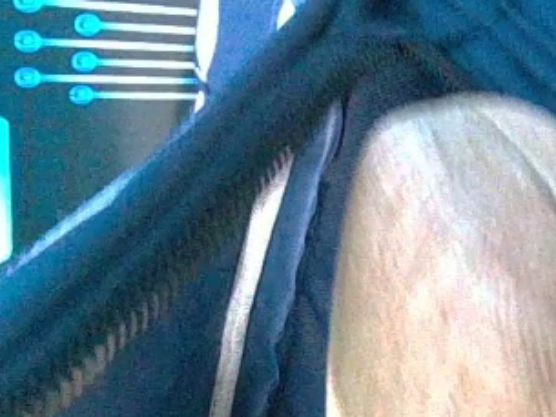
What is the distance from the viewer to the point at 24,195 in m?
0.701

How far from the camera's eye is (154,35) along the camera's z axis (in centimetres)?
58.0

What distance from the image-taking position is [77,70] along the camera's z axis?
23.25 inches

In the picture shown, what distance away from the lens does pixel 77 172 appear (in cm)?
69.2

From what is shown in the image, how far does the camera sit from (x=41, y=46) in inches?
22.25

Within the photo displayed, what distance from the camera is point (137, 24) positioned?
569 mm

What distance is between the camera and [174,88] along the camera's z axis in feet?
2.068

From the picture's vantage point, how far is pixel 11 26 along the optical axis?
1.789 feet

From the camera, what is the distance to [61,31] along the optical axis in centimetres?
55.9

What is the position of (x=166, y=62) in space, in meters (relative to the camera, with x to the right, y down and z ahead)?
(-0.086, -0.115, 0.606)
